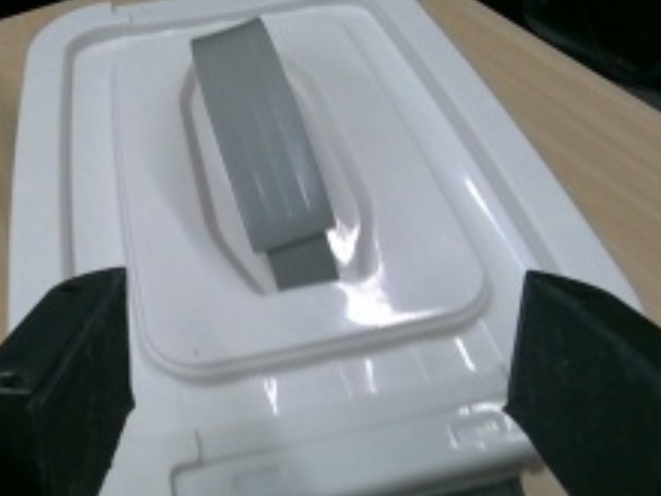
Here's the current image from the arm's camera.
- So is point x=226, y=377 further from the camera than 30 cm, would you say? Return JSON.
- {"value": false}
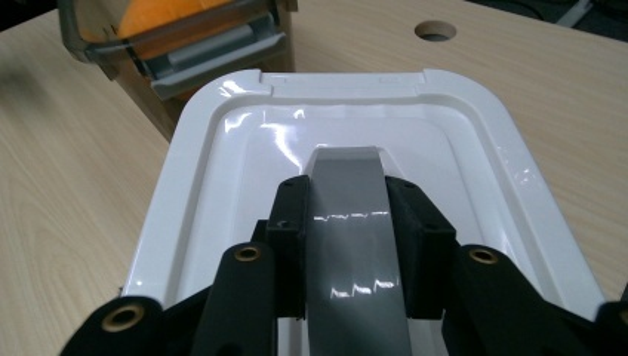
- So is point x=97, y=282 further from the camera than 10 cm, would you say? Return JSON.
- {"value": true}
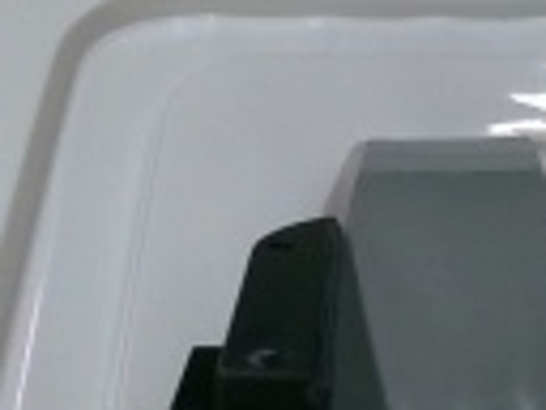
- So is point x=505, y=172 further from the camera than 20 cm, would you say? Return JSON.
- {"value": false}
